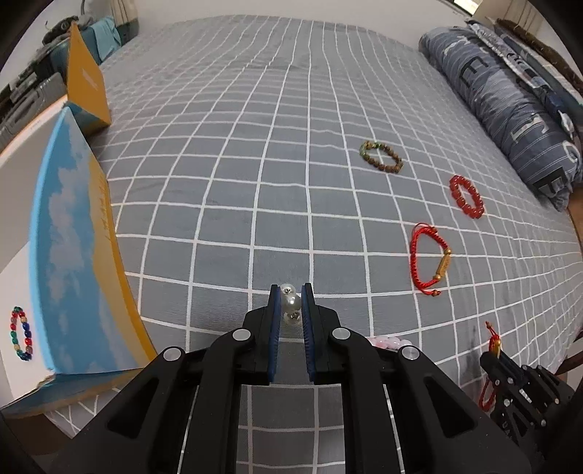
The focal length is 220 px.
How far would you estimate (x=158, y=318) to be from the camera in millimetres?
151

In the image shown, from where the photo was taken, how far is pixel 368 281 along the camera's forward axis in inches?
7.19

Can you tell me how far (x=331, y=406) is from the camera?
132mm

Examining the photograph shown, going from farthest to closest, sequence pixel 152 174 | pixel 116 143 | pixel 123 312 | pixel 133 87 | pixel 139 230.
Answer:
pixel 133 87, pixel 116 143, pixel 152 174, pixel 139 230, pixel 123 312

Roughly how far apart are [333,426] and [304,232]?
165mm

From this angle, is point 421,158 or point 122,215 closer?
point 122,215

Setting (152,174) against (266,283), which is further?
(152,174)

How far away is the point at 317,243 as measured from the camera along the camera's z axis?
19.3cm

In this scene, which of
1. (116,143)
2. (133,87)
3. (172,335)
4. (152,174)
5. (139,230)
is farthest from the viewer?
(133,87)

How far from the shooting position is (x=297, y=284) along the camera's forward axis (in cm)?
17.6

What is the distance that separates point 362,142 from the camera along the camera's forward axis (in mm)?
280

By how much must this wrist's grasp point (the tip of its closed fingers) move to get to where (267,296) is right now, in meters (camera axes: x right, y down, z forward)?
(-0.018, 0.010, 0.039)

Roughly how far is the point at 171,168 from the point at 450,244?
33.1 centimetres

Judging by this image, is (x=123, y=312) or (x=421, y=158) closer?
(x=123, y=312)

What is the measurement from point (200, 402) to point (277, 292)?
0.078 metres

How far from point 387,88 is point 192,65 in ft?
1.661

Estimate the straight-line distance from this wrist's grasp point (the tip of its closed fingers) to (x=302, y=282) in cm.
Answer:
4.8

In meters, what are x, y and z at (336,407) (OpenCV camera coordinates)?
(0.035, 0.127, 0.132)

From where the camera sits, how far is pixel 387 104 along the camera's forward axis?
0.379 m

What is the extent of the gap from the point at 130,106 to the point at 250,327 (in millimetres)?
469

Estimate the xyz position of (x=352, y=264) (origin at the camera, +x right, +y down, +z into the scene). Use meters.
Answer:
(0.053, 0.022, 0.188)

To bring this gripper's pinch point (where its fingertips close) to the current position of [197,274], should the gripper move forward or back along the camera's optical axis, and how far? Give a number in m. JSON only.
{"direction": "forward", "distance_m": 0.039}

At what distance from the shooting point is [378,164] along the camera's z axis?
25.3cm

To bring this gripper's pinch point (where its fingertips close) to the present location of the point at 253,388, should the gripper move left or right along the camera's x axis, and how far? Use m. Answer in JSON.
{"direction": "left", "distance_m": 0.027}

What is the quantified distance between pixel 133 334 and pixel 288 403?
123mm

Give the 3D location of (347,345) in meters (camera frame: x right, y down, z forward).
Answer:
(0.019, 0.035, 0.068)

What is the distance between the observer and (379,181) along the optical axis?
242 millimetres
